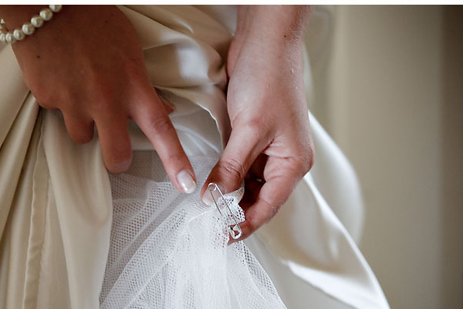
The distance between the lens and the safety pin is 353 mm.
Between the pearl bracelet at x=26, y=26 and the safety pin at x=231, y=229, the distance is 197 mm.
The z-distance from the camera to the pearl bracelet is 333 mm.
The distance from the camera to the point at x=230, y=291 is 358 mm.
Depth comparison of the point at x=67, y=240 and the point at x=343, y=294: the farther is the point at x=343, y=294.
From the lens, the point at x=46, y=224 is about 350 mm away.
